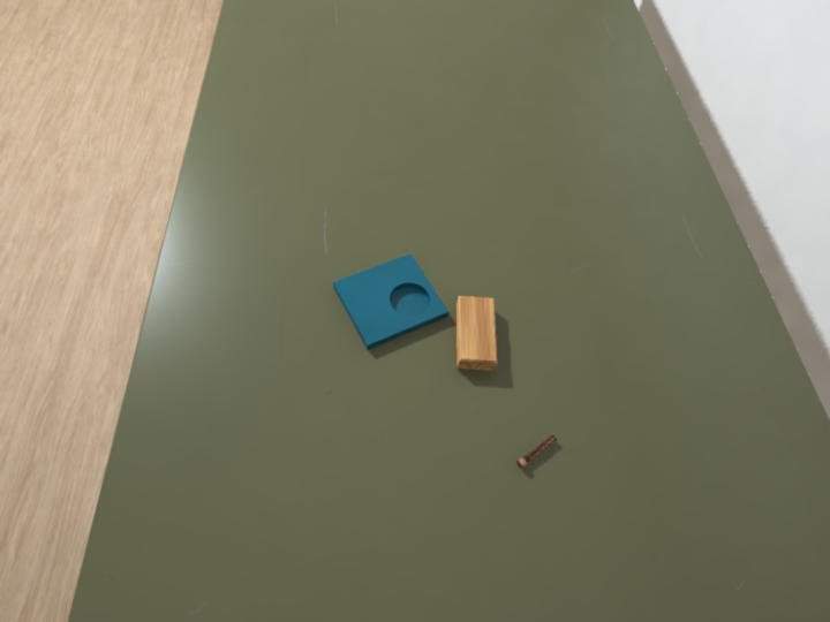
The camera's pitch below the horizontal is 57 deg.
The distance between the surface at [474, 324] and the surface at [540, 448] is 4 inches.
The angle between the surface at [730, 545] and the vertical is 90 deg.
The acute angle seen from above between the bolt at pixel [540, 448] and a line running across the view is 37 deg.
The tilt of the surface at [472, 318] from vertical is 90 deg.
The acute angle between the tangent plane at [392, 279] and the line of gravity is 89 deg.
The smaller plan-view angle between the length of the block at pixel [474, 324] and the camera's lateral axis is 88 deg.
